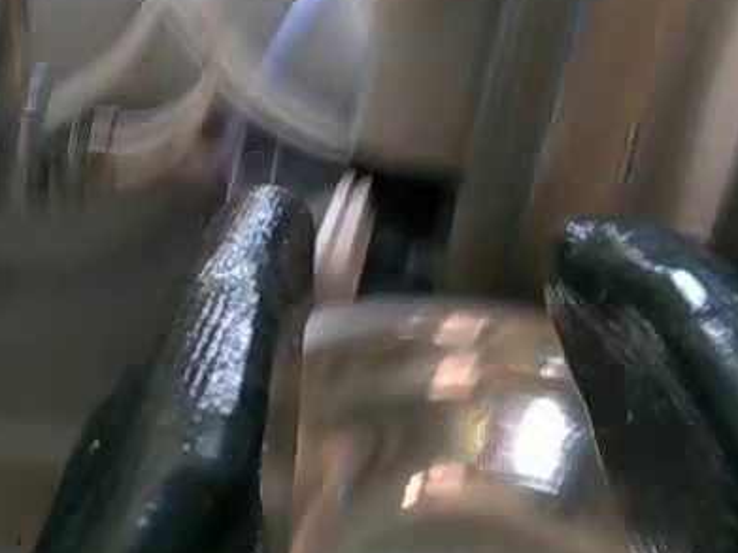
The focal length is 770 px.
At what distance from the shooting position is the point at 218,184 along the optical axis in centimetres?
45.1

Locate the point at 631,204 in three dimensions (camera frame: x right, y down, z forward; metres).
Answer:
(0.097, -0.027, 0.285)

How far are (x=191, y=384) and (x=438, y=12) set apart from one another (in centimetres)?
32.8

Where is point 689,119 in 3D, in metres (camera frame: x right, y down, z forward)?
(0.113, -0.055, 0.269)

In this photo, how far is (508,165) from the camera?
0.30 meters

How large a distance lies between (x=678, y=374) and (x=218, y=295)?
41 mm

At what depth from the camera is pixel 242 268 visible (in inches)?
2.82

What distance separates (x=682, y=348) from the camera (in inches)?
2.68

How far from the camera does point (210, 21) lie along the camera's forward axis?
1.292ft

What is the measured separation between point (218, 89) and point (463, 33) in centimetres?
12.3

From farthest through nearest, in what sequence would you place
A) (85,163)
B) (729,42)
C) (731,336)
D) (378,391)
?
1. (85,163)
2. (729,42)
3. (378,391)
4. (731,336)

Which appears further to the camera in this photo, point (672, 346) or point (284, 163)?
point (284, 163)

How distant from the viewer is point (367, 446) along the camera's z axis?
0.594 feet

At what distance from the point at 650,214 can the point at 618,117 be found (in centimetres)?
4.0

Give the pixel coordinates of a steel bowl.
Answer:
(455, 499)

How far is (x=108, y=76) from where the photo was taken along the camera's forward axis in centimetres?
44.5

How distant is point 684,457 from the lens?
0.222 feet

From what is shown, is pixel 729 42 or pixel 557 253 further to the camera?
pixel 729 42
